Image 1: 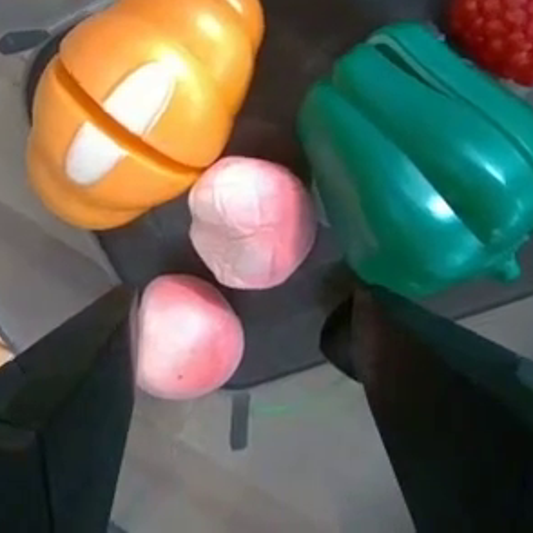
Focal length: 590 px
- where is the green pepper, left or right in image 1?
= right
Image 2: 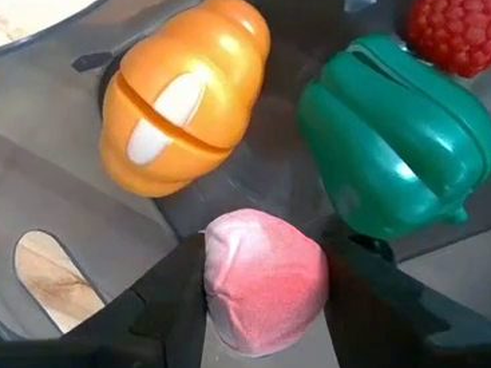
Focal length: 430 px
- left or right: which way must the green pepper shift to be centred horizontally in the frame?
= left
